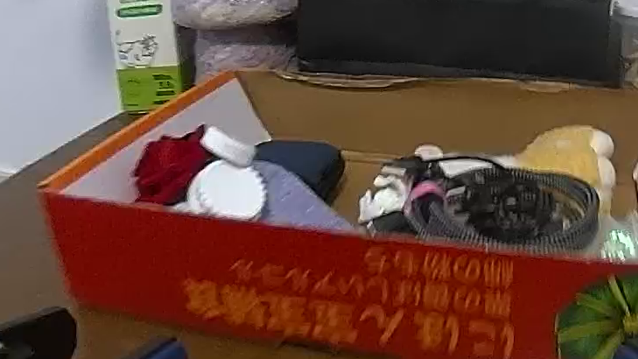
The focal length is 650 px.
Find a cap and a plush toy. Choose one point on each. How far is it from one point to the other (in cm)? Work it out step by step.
Cap: pixel (218, 144), depth ≈ 33.4 cm
Plush toy: pixel (578, 151), depth ≈ 35.2 cm
Difference in the image plane ≈ 19.4 cm
Depth difference = 35.2 - 33.4 = 1.8 cm
Total distance = sqrt(difference in the image plane^2 + depth difference^2) = sqrt(19.4^2 + 1.8^2) = 19.5 cm
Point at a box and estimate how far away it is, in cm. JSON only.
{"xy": [403, 298], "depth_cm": 26.3}
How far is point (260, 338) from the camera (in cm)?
29.7
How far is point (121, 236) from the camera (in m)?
0.29
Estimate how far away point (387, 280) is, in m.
0.26
